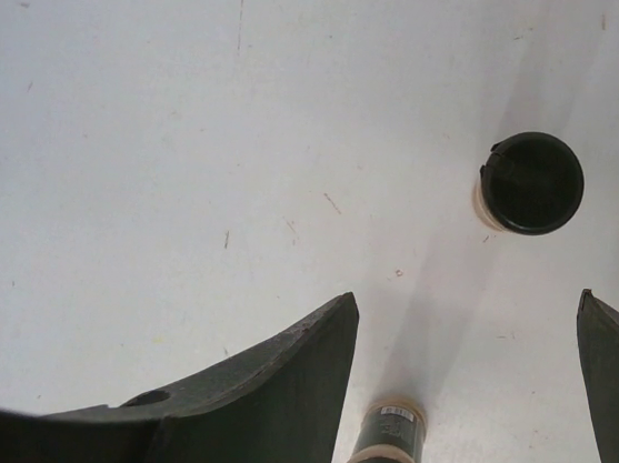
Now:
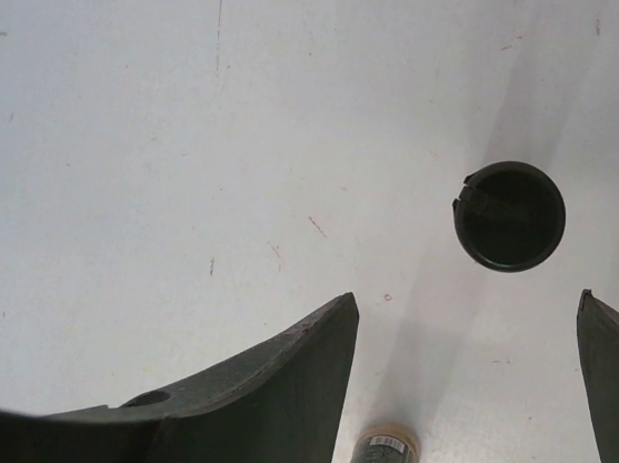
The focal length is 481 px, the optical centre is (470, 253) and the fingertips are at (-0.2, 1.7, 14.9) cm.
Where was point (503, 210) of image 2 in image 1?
[528, 175]
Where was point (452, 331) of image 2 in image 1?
[461, 306]
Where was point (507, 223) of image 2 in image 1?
[532, 187]
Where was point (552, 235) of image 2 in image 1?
[572, 200]
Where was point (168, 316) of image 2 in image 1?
[180, 288]
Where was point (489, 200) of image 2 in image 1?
[515, 166]
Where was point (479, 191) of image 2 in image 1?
[506, 158]
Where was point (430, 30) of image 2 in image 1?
[446, 19]
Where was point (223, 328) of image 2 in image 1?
[236, 300]
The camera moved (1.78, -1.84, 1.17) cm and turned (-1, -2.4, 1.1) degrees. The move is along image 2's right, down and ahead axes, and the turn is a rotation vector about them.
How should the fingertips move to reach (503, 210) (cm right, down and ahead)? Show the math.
In image 1: (528, 175)
Lens distortion: small
Corrected for the turn = (528, 175) rotated by (1, 2.4, -1.1) degrees = (547, 165)
Parallax in y = 165 - 210 = -45 px
Pixels from centre = 165 - 253 = -88 px
Depth = (focal length × move down - pixels from centre × move ahead) / parallax = (481 × (-1.84) - (-88) × 1.17) / (-45) = (-885.04 - (-102.96)) / (-45) = -782.08 / (-45) = 17.4 cm
Right of the camera = (x - centre x) × depth / focal length = (503 - 470) × 17.4 / 481 = 1.2 cm
Down from the camera = (y - centre y) × depth / focal length = (210 - 253) × 17.4 / 481 = -1.6 cm
From the fingertips = (right, down, depth) - fingertips = (1.2, -1.6, 17.4) - (-0.2, 1.7, 14.9) = (1.4, -3.3, 2.5) cm
Would closing now pinch that exact spot? no
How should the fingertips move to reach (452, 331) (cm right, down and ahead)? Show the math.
In image 1: (461, 306)
Lens distortion: small
Corrected for the turn = (461, 306) rotated by (1, 2.4, -1.1) degrees = (482, 297)
Parallax in y = 297 - 331 = -34 px
Pixels from centre = 297 - 253 = 44 px
Depth = (focal length × move down - pixels from centre × move ahead) / parallax = (481 × (-1.84) - 44 × 1.17) / (-34) = (-885.04 - 51.48) / (-34) = -936.52 / (-34) = 27.5 cm
Right of the camera = (x - centre x) × depth / focal length = (452 - 470) × 27.5 / 481 = -1.0 cm
Down from the camera = (y - centre y) × depth / focal length = (331 - 253) × 27.5 / 481 = 4.5 cm
From the fingertips = (right, down, depth) - fingertips = (-1.0, 4.5, 27.5) - (-0.2, 1.7, 14.9) = (-0.8, 2.8, 12.6) cm
Would closing now pinch that exact spot? no
